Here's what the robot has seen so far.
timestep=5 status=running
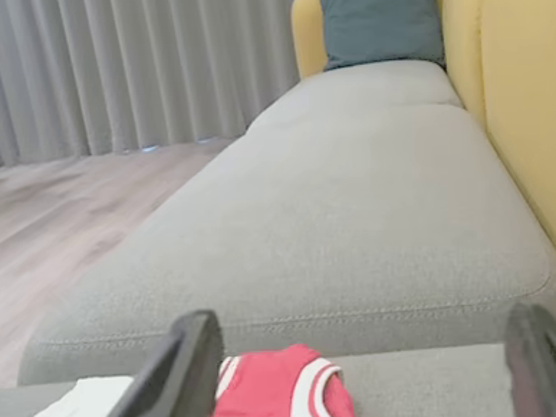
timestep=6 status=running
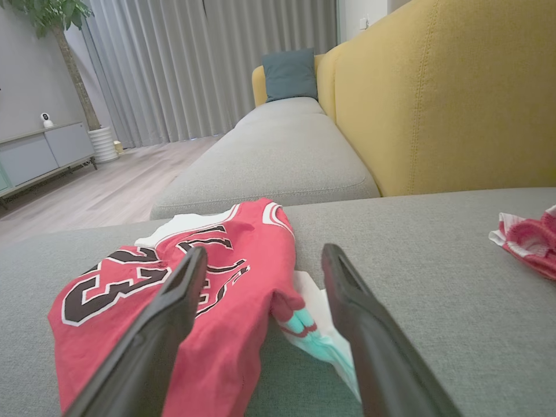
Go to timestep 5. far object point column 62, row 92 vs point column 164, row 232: point column 62, row 92
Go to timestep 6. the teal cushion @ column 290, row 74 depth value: 2639 mm
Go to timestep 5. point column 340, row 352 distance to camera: 628 mm
